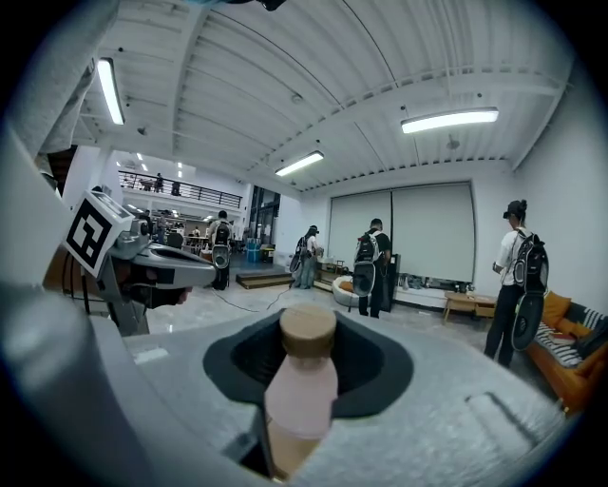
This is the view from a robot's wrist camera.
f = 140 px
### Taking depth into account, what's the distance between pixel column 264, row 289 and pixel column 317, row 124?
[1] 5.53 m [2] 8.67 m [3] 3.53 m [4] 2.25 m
3

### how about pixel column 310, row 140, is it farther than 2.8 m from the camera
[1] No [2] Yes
1

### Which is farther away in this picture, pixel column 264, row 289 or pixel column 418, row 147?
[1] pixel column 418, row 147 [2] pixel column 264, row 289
2

